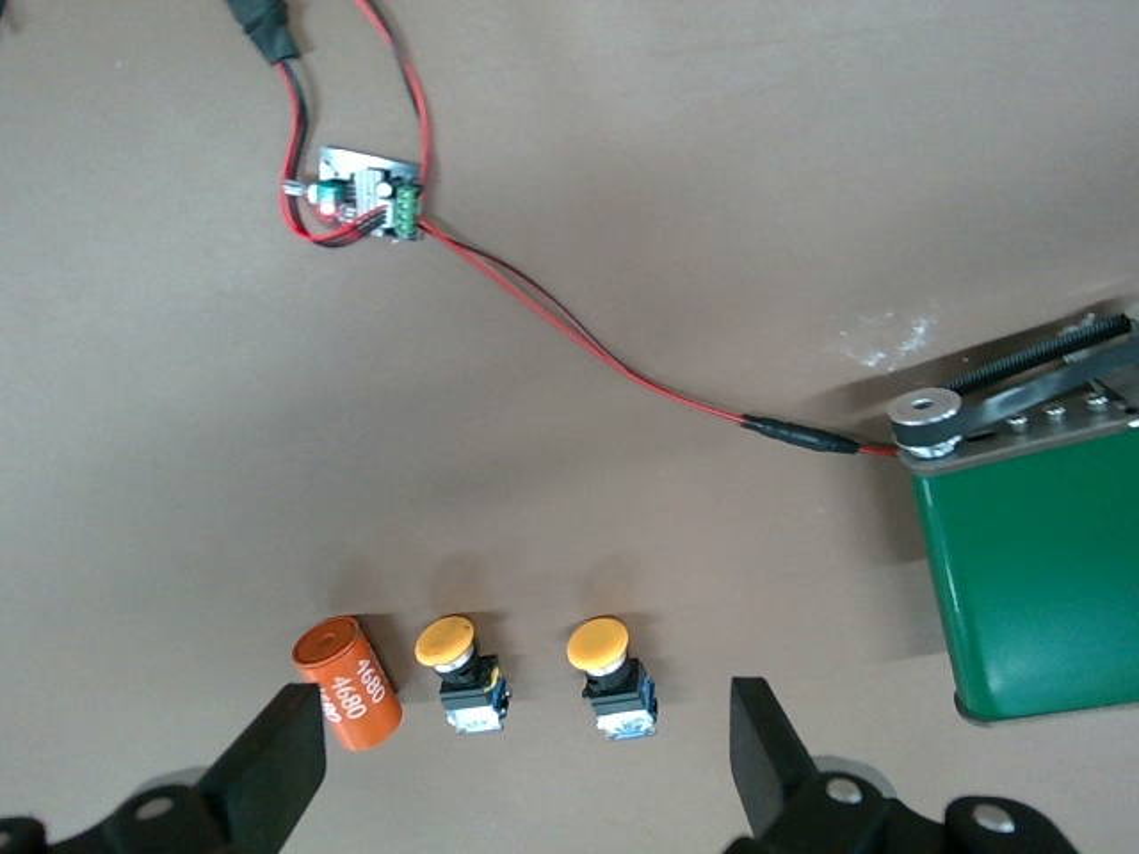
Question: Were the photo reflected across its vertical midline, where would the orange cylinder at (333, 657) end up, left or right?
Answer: right

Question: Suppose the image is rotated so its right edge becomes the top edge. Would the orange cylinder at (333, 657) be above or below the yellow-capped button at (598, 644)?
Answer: below

